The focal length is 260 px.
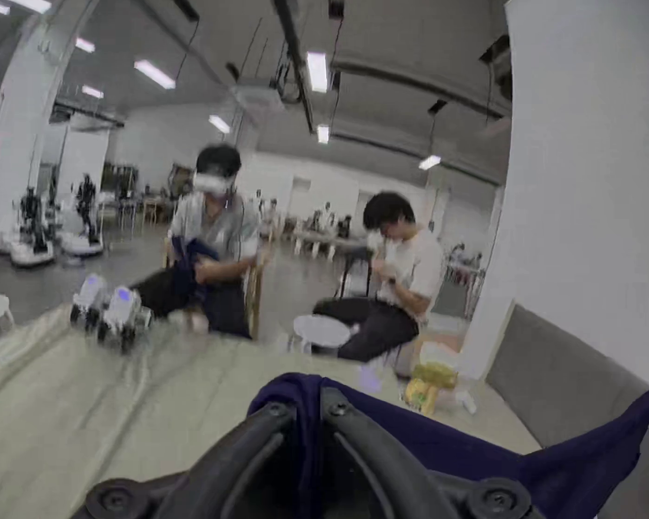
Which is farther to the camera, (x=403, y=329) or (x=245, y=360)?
(x=403, y=329)

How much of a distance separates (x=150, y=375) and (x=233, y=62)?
339.76 inches

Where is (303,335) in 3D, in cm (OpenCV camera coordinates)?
(-9.7, 36.1, 121.0)

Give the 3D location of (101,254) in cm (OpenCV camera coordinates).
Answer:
(-333.6, -15.5, 302.8)

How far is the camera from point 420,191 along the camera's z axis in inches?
341.43

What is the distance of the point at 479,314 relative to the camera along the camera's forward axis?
1403 millimetres

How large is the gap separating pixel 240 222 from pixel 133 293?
620mm

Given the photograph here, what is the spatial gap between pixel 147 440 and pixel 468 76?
21.966 feet

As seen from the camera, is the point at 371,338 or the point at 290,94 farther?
the point at 290,94

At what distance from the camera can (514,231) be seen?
4.020 ft

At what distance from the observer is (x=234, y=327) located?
3.578ft

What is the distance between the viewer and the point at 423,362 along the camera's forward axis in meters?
0.76

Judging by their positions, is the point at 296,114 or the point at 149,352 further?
the point at 296,114

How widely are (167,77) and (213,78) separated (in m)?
1.94

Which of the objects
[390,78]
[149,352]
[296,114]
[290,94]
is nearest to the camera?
[149,352]

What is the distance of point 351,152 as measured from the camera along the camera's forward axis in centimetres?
845.0

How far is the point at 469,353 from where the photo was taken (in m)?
1.39

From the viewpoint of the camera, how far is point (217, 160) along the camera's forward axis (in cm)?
105.1

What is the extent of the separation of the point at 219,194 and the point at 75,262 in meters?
2.96

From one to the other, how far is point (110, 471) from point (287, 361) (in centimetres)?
68.6

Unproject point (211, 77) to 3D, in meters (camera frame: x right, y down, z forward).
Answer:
(-2.921, -5.000, 5.652)

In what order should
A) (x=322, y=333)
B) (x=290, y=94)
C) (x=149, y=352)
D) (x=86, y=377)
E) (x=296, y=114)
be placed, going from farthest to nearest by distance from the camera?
(x=296, y=114) > (x=290, y=94) > (x=322, y=333) > (x=149, y=352) > (x=86, y=377)

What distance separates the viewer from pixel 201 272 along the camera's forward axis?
1.14m
